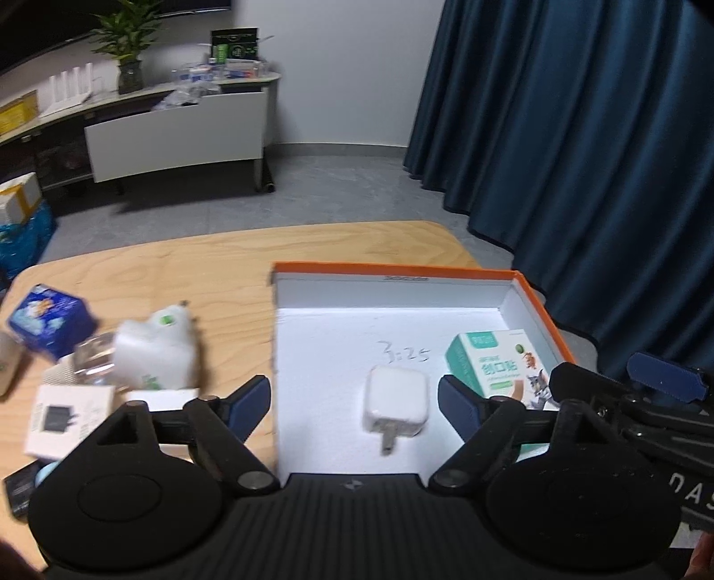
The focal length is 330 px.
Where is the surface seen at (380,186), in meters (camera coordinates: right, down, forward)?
(0.103, -0.515, 1.365)

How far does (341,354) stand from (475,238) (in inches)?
42.67

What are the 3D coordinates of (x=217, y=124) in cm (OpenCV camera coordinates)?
(-42.0, -55.3, 84.1)

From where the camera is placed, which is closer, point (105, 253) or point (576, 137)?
point (105, 253)

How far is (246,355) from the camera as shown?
247mm

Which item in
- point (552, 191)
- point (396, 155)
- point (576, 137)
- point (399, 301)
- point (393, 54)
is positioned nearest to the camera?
point (399, 301)

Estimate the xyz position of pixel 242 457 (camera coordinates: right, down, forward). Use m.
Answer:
(-0.026, 0.035, 0.068)

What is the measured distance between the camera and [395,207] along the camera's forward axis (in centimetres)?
125.3

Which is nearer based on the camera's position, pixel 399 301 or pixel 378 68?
pixel 399 301

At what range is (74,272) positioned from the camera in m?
0.273

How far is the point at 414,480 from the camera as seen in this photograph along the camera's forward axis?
0.198 ft

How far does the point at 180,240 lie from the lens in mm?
334

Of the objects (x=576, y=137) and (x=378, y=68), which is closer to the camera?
(x=576, y=137)

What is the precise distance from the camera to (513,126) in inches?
35.21

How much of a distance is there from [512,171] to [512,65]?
41.0cm

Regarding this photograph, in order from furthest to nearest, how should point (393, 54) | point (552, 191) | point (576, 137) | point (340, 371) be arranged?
point (393, 54) → point (552, 191) → point (576, 137) → point (340, 371)

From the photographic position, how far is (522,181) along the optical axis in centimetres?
98.2

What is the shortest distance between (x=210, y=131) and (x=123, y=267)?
2.529 ft

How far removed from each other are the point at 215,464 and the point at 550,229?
1071 millimetres

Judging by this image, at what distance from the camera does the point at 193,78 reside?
832 millimetres

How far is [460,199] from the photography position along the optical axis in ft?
4.130

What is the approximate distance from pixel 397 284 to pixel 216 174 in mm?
1263

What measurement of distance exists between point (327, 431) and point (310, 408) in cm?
2.1
